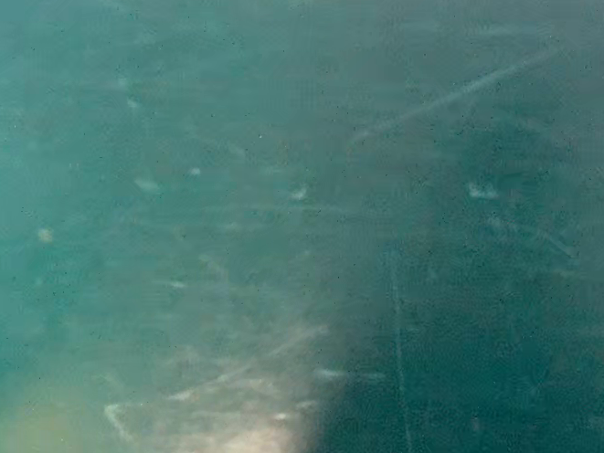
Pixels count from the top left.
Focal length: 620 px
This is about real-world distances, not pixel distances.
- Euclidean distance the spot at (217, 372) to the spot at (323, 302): 2 cm
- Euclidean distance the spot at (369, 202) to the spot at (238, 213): 2 cm
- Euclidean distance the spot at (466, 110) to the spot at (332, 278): 3 cm
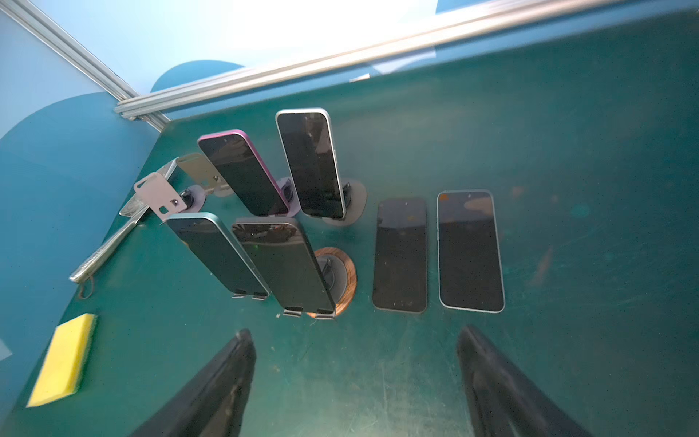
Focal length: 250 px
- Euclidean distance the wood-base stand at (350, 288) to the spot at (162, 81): 67 cm
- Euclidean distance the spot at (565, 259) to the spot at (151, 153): 89 cm
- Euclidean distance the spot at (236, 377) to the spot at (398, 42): 50 cm
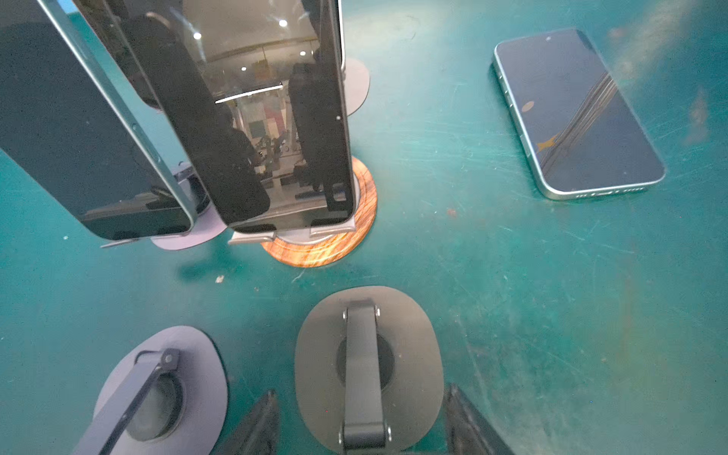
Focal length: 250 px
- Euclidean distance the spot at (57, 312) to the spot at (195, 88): 21 cm
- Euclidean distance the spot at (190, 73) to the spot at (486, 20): 28 cm
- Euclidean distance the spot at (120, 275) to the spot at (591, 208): 33 cm
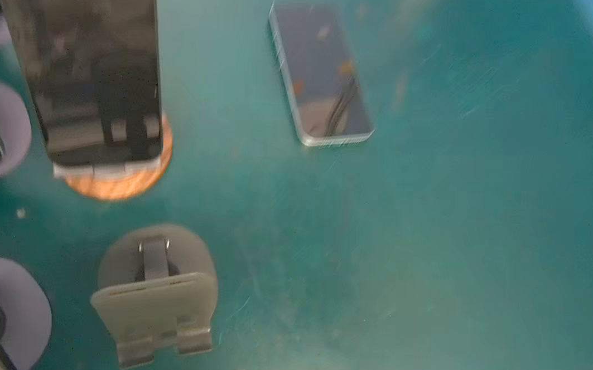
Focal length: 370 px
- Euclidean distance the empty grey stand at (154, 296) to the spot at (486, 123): 36 cm
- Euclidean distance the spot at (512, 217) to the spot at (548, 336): 10 cm
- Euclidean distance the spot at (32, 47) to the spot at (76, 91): 3 cm
